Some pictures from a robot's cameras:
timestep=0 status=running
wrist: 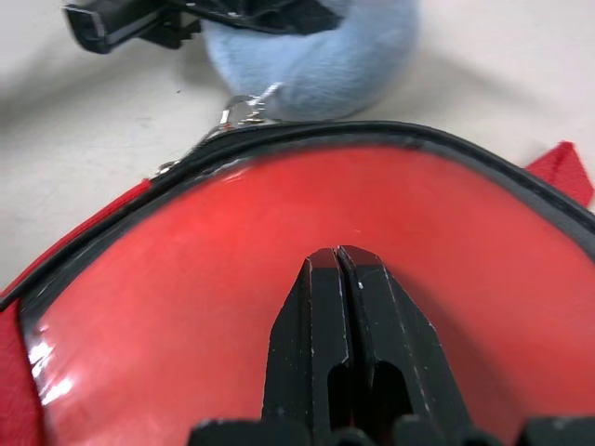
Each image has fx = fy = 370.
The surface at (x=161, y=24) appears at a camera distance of fifteen centimetres.
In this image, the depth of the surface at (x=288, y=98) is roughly fourteen centimetres.
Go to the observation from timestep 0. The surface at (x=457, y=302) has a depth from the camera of ten centimetres.
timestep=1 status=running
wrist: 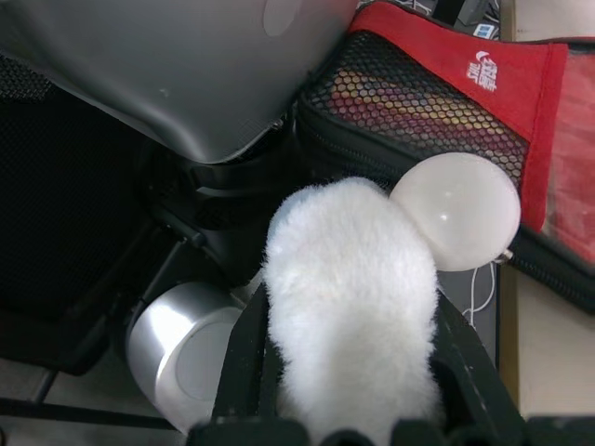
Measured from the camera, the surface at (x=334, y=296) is six centimetres away.
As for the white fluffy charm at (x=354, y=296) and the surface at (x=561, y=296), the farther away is the surface at (x=561, y=296).
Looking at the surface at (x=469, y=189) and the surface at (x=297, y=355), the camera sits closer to the surface at (x=297, y=355).
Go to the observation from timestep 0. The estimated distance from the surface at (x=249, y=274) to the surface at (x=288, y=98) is seven centimetres.
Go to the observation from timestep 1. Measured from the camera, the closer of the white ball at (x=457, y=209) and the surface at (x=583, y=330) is the white ball at (x=457, y=209).
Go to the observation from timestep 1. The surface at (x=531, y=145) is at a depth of sixteen centimetres.
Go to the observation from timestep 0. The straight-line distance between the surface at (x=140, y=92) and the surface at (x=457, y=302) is nineteen centimetres.
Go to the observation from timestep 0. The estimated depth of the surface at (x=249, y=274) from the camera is eleven centimetres.
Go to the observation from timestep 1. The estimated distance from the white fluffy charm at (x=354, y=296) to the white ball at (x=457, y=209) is four centimetres.
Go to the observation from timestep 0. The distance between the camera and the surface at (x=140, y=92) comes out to twenty centimetres.
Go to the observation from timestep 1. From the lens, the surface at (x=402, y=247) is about seven centimetres away.
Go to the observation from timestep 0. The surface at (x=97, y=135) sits nineteen centimetres from the camera.
